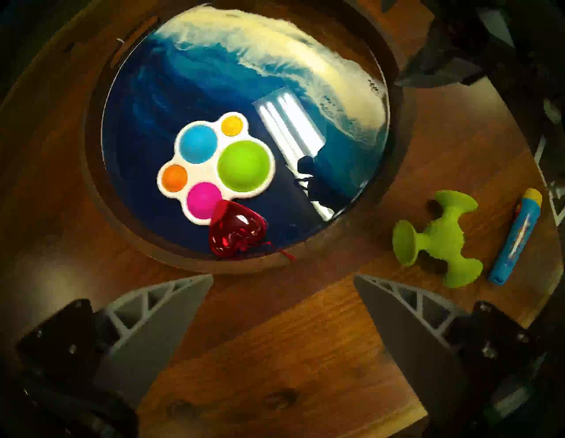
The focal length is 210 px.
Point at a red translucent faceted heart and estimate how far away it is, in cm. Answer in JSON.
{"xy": [235, 230], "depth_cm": 22.6}
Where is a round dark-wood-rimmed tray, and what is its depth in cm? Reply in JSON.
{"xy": [141, 200], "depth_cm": 25.5}
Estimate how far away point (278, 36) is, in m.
0.263
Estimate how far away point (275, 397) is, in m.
0.248
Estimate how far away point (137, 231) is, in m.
0.232
